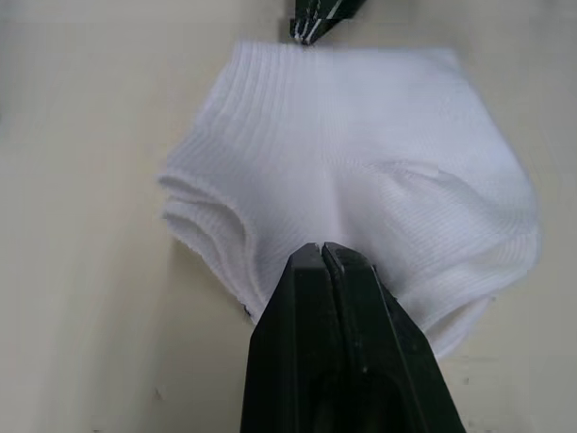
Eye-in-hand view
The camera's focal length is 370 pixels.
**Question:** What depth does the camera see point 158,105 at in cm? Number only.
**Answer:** 13.1

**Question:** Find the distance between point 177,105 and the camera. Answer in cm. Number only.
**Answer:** 12.7

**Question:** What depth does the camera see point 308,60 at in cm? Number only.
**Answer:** 13.3

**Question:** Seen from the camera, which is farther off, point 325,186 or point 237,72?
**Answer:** point 237,72

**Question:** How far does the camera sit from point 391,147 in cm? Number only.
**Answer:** 10.9

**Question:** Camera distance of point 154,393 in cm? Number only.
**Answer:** 9.7

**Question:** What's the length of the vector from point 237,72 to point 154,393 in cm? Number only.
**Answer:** 10.4

